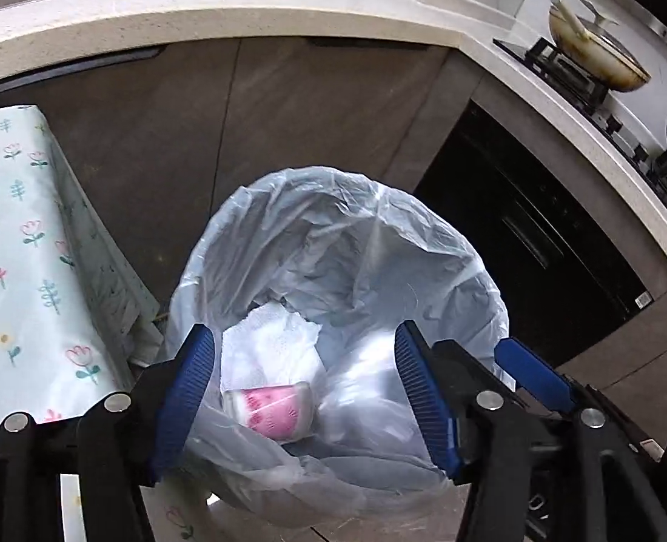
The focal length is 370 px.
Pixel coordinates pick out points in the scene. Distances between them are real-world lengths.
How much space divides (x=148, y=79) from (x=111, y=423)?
40.8 cm

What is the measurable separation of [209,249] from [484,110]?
70.4 cm

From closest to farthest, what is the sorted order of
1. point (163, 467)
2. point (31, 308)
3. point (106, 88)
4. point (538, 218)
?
point (163, 467) < point (31, 308) < point (106, 88) < point (538, 218)

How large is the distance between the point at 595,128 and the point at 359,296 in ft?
2.095

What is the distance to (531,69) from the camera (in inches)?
25.59

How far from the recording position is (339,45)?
489mm

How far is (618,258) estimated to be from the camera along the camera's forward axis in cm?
59.5

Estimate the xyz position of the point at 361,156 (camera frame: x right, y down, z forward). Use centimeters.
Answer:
(6.6, -25.9, 81.9)

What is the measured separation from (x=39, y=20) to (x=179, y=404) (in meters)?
0.385

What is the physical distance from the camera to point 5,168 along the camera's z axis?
19.6 cm

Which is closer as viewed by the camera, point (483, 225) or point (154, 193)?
point (154, 193)

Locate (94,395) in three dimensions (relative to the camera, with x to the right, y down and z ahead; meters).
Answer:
(-0.118, 0.067, 0.155)

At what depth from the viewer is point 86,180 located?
39.8 centimetres

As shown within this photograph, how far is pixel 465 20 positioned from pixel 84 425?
1015 millimetres

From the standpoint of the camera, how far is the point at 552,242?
70.5 cm

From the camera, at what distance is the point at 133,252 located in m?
0.573

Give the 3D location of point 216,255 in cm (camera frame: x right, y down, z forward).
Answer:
(-7.6, -0.9, 23.4)

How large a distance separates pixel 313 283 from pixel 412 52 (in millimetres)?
497

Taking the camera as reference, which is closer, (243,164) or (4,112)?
(4,112)

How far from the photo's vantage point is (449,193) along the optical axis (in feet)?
2.837

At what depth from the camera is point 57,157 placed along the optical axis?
0.268m

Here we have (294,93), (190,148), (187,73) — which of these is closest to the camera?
(187,73)

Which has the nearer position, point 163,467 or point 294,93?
point 163,467
